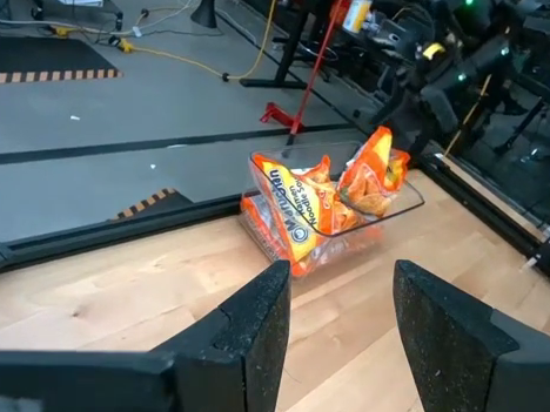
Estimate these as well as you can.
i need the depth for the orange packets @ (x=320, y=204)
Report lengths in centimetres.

46.1 cm

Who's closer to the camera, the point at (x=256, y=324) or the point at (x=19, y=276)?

the point at (x=256, y=324)

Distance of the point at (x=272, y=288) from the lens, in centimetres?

8.5 cm

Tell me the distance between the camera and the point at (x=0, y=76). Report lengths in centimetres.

192.4 cm

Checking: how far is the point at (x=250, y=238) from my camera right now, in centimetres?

49.9 cm

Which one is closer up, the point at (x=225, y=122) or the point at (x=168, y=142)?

the point at (x=168, y=142)

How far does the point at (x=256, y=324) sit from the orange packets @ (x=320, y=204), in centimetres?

39.8 cm

